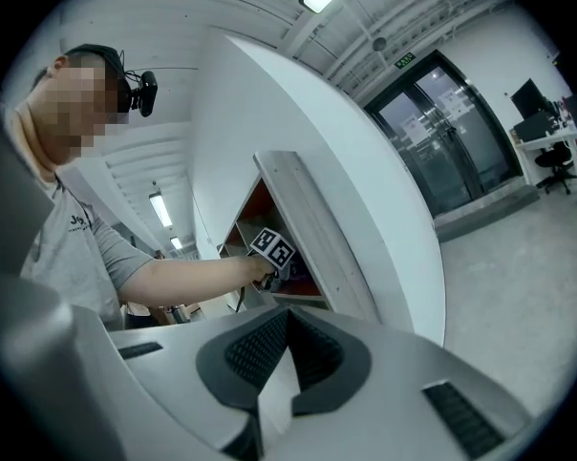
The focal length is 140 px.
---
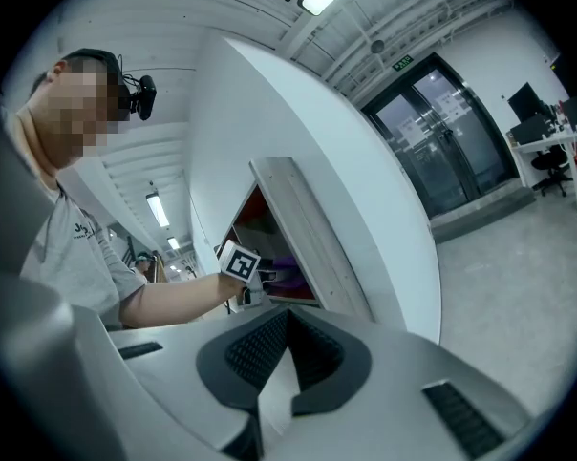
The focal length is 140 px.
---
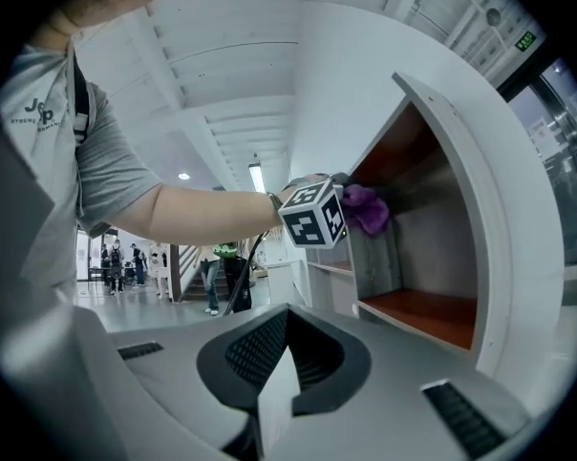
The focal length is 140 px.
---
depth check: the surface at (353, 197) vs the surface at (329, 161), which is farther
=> surface at (329, 161)
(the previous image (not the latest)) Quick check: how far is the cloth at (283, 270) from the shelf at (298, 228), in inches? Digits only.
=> 5.3
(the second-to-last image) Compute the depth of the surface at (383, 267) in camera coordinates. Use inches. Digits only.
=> 11.2
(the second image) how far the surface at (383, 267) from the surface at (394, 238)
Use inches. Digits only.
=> 5.5
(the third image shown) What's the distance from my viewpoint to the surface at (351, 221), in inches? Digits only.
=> 12.2
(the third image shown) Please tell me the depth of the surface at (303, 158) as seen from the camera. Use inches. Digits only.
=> 47.6
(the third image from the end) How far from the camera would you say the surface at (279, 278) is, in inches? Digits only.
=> 14.1
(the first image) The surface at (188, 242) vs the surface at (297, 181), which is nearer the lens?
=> surface at (297, 181)
